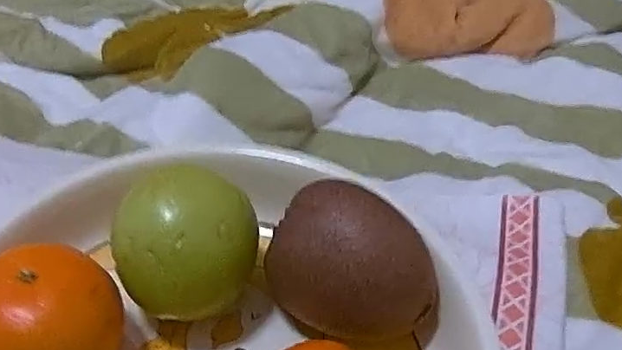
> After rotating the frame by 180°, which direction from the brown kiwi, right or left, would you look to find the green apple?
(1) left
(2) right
(2) right
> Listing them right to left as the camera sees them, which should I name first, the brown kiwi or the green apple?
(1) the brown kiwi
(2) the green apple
(1) the brown kiwi
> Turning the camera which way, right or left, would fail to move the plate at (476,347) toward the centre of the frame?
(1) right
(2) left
(2) left
